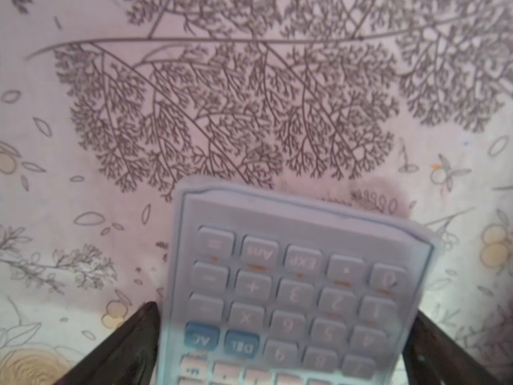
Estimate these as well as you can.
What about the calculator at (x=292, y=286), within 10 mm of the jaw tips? No.
